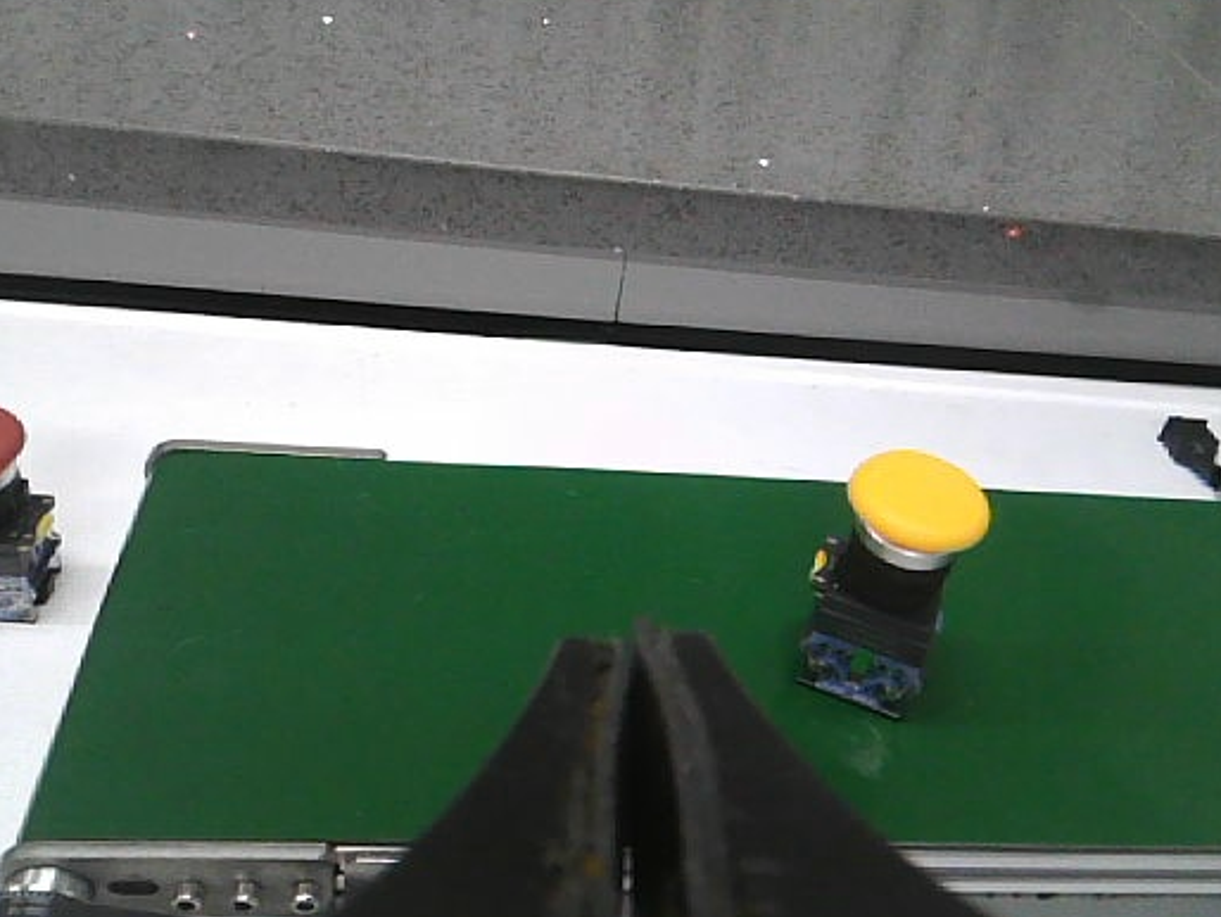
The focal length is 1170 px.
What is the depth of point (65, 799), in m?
0.30
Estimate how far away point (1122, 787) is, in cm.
34.4
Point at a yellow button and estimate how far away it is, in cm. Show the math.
Location: (920, 502)
Edges: (855, 471), (985, 535)
Apparent span = √((985 − 855)² + (535 − 471)²) = 145 px
Physical span ≈ 3.9 cm
Depth = focal length × physical span / apparent span = 1170 × 3.9 / 145 = 31.5 cm
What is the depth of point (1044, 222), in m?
0.58
